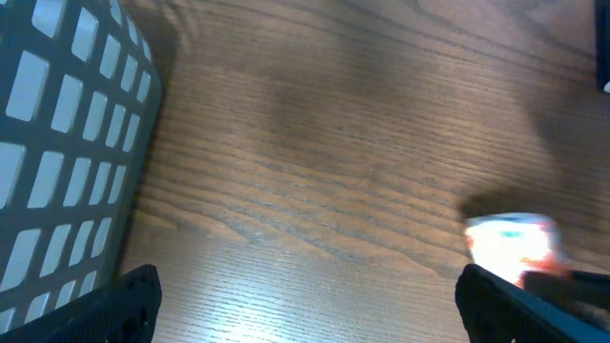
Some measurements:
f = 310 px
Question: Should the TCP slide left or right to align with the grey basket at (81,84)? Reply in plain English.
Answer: To bring the tool in line with the grey basket at (81,84), nudge it left.

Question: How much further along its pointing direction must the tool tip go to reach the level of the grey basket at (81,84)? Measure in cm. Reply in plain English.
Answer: The forward distance from the fingertips along the tool axis to the grey basket at (81,84) is 8.2 cm.

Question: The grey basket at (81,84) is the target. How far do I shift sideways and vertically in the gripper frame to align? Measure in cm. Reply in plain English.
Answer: The sideways and vertical offset from the gripper's axis to the grey basket at (81,84) is 10.9 cm left and 4.5 cm up.

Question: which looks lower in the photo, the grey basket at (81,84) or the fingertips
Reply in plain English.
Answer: In the photo, the fingertips appear lower than the grey basket at (81,84).

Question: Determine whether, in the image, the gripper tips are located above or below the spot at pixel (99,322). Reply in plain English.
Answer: In the image, the gripper tips are above the spot at pixel (99,322).

